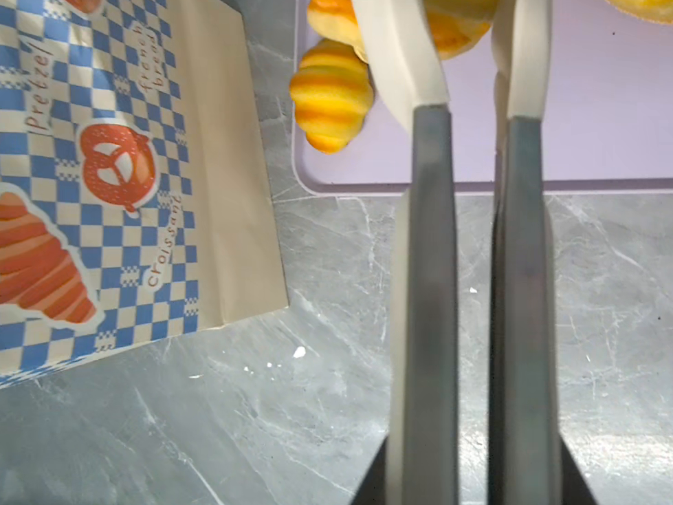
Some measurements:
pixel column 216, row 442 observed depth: 52.4 centimetres
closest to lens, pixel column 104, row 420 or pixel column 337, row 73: pixel column 337, row 73
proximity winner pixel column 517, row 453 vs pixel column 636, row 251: pixel column 517, row 453
